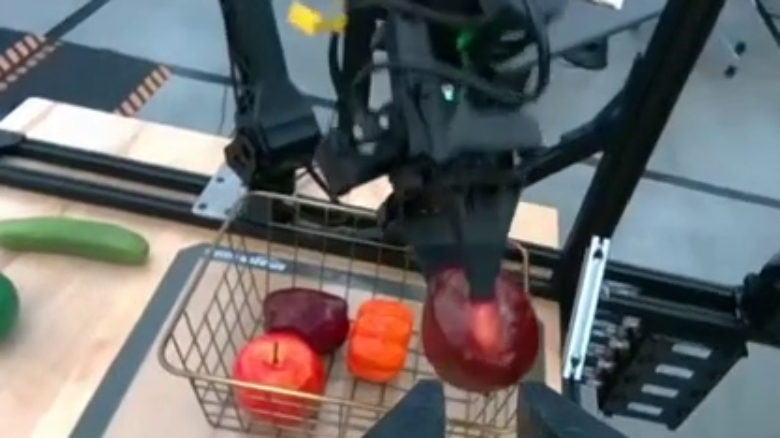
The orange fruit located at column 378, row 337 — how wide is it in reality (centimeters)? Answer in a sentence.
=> The real-world width of the orange fruit located at column 378, row 337 is close to 5.5 cm.
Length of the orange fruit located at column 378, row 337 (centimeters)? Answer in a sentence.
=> In the real world, the longest dimension of the orange fruit located at column 378, row 337 is about 7.9 cm.
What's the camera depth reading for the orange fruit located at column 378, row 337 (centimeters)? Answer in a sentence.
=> The range from the camera to the orange fruit located at column 378, row 337 is 55.5 cm.
